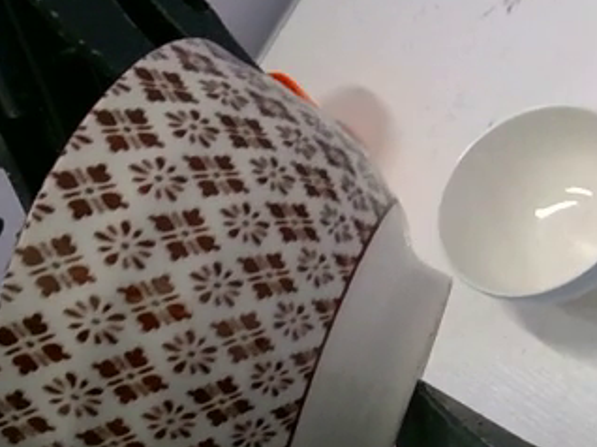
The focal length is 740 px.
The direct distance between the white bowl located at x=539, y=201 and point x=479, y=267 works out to 0.059 meters.
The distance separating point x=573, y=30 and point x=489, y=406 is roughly 0.267 meters.
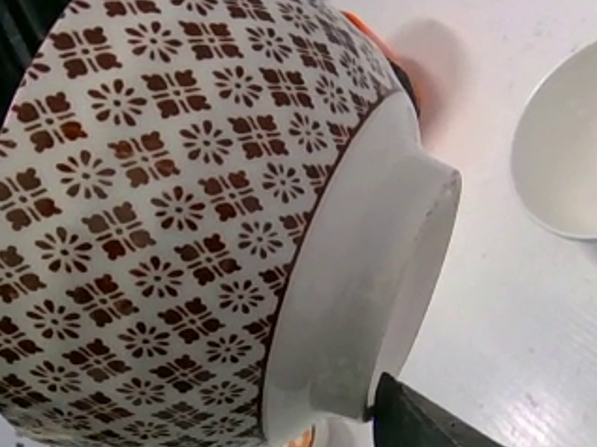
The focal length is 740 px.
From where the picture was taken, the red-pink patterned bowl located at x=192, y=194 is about 0.111 meters away.
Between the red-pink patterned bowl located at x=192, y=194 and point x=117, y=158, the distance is 0.012 meters.
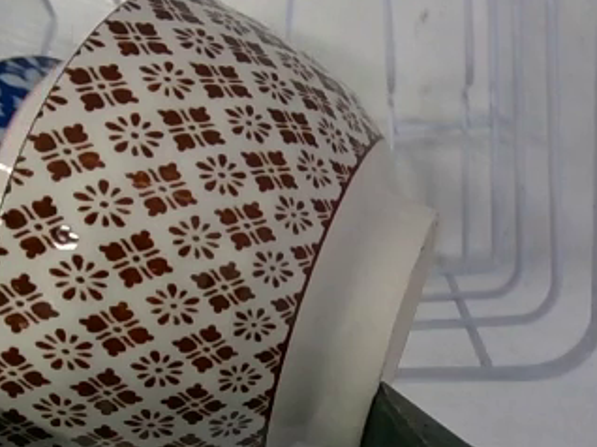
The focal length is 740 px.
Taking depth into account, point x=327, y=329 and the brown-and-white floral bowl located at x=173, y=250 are 0.031 meters apart.
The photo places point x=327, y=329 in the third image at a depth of 0.128 meters.
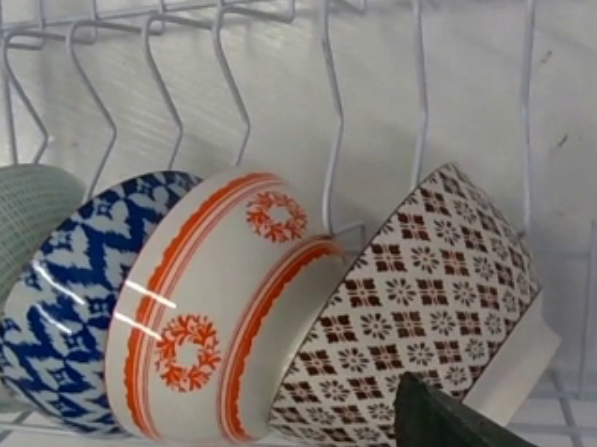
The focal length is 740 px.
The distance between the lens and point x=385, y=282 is 0.217 meters.
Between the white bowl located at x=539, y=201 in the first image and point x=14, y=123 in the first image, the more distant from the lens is the white bowl located at x=539, y=201 in the first image.
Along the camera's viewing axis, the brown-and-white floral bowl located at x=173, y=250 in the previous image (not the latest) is 0.114 meters out.
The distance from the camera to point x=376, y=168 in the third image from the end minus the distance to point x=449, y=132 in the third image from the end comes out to -0.462 meters.
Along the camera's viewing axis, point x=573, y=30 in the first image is 0.550 meters out.
